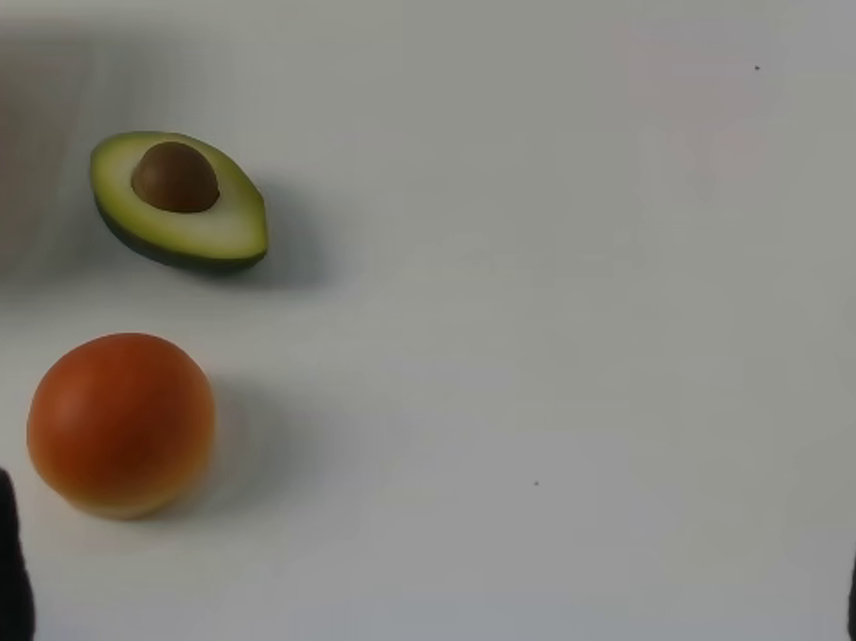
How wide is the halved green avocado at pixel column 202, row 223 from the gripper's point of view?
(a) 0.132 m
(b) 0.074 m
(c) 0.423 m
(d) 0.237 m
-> (b) 0.074 m
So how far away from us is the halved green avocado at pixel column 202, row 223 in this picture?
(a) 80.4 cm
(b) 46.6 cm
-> (b) 46.6 cm
